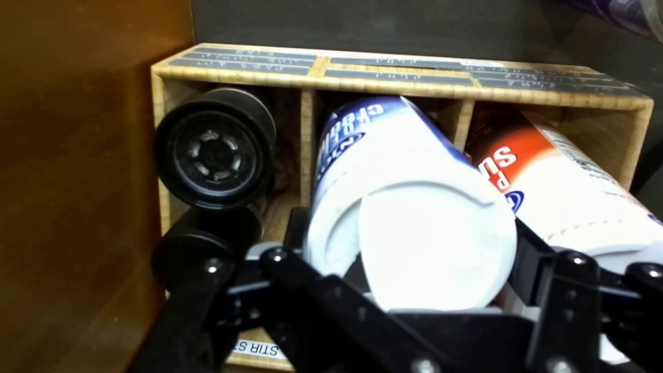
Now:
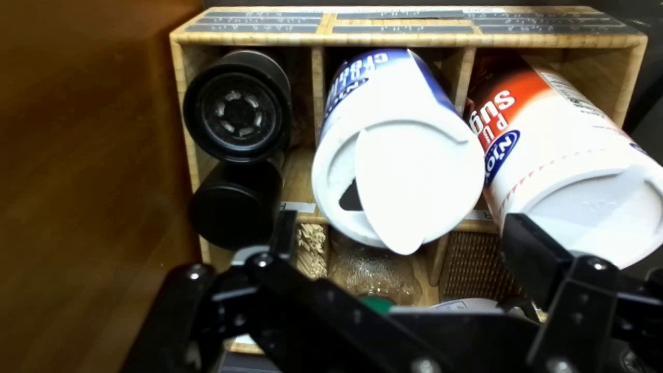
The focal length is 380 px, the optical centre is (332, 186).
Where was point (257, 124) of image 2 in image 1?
[234, 168]
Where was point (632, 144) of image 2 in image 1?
[649, 215]
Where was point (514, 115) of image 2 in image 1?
[516, 174]
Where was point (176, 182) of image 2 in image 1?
[144, 224]
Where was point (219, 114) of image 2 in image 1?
[193, 154]
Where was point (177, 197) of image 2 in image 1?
[144, 241]
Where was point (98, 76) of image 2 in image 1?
[58, 106]
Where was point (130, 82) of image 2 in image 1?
[99, 114]
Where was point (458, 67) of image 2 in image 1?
[455, 119]
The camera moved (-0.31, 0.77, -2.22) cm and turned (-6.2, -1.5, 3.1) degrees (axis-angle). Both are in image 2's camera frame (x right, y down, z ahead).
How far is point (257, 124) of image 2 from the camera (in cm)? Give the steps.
Match in image 1: (234, 168)
Lens distortion: small
Corrected for the turn = (234, 168) rotated by (6.2, 1.5, -3.1) degrees = (242, 132)
Shift in x = 242 - 257 = -15 px
Pixels from centre = 242 - 332 = -90 px
Depth = (focal length × move right - pixels from centre × move ahead) / shift = (380 × (-0.31) - (-90) × (-2.22)) / (-15) = (-117.8 - 199.8) / (-15) = -317.6 / (-15) = 21.2 cm
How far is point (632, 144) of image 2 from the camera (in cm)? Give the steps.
Match in image 1: (649, 215)
Lens distortion: small
Corrected for the turn = (649, 215) rotated by (6.2, 1.5, -3.1) degrees = (666, 156)
Shift in x = 666 - 632 = 34 px
Pixels from centre = 666 - 332 = 334 px
Depth = (focal length × move right - pixels from centre × move ahead) / shift = (380 × (-0.31) - 334 × (-2.22)) / 34 = (-117.8 - (-741.48)) / 34 = 623.68 / 34 = 18.3 cm
